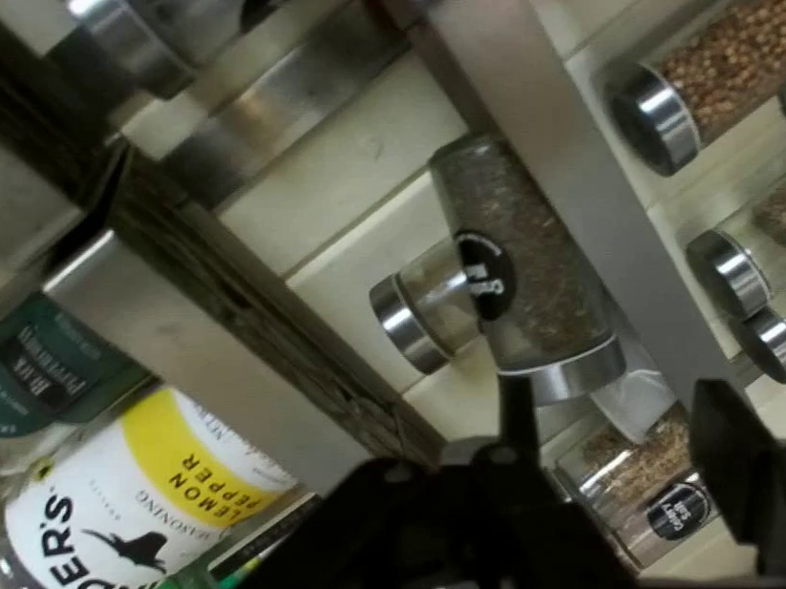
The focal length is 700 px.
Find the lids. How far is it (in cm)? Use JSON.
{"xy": [669, 119], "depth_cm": 25.4}
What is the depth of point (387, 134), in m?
0.272
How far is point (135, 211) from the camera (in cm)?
22.8
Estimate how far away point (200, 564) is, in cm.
29.1
